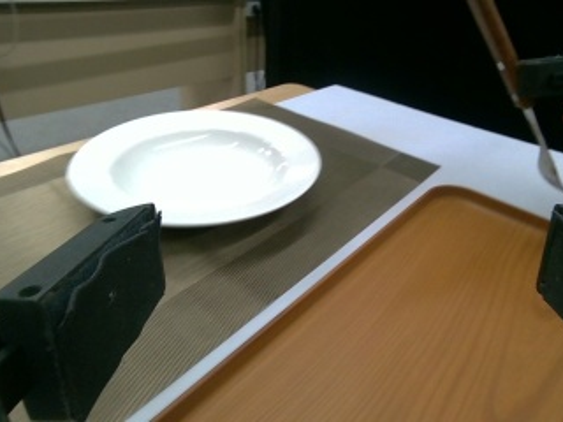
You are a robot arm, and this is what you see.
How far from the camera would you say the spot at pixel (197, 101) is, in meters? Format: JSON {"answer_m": 2.179}
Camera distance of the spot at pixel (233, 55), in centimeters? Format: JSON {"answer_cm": 189.6}
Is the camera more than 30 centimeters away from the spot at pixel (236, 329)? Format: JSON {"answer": false}
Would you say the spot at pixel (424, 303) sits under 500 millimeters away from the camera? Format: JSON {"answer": true}
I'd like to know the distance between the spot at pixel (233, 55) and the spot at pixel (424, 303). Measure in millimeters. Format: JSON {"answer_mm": 1870}
